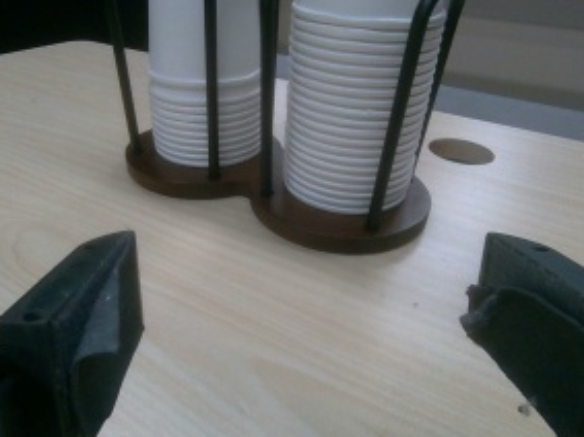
the surface at (213, 347) depth: 18 centimetres
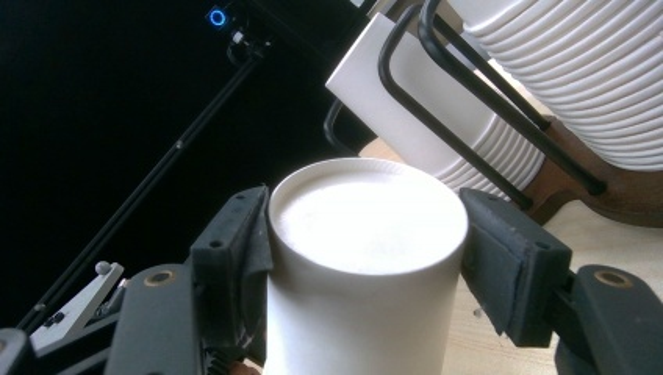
the surface at (71, 119) depth: 118 centimetres
